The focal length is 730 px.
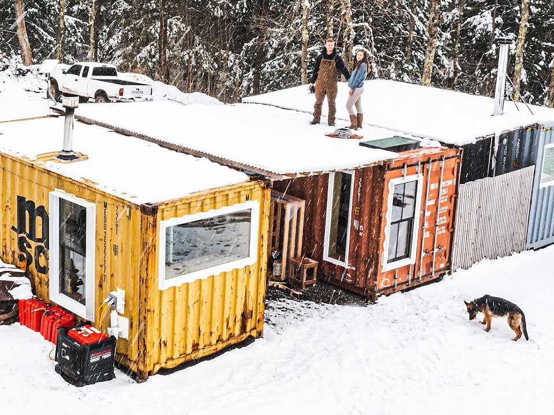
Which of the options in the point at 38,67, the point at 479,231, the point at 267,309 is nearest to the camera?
the point at 267,309

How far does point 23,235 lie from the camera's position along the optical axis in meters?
11.2

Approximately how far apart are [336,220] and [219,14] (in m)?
25.0

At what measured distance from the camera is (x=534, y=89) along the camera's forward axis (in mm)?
34146

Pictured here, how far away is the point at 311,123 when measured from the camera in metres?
14.7

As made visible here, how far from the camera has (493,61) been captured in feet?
109

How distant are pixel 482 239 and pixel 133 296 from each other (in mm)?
7990

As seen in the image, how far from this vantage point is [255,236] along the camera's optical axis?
1041cm

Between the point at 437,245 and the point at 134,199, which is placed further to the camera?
the point at 437,245

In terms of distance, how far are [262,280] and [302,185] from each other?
124 inches

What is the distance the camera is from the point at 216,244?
996 centimetres

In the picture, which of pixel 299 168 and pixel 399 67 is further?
pixel 399 67

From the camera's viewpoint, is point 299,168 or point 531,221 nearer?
point 299,168

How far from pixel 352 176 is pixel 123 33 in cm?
2786

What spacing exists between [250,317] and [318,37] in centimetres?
2295

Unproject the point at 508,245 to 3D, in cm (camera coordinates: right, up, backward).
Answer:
(487, -81, -1538)

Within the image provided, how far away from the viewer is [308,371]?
9992 millimetres

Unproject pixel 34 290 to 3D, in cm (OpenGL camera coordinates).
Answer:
(-373, -127, -1123)

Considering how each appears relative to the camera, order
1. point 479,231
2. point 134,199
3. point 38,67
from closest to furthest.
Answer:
point 134,199 → point 479,231 → point 38,67

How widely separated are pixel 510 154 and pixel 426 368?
6.67 metres

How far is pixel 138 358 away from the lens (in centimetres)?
948

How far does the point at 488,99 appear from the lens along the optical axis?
1832 cm

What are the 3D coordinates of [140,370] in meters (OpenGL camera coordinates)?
(-1.77, -2.12, -9.48)
